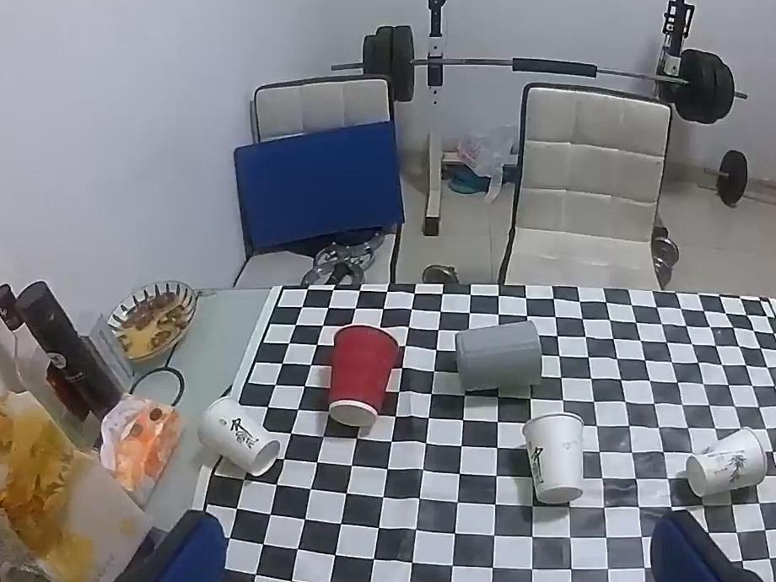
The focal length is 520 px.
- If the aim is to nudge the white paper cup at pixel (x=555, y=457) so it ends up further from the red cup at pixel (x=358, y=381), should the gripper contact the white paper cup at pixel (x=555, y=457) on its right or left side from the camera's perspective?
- Left.
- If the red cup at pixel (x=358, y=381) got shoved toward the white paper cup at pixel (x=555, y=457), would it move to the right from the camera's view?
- Yes.
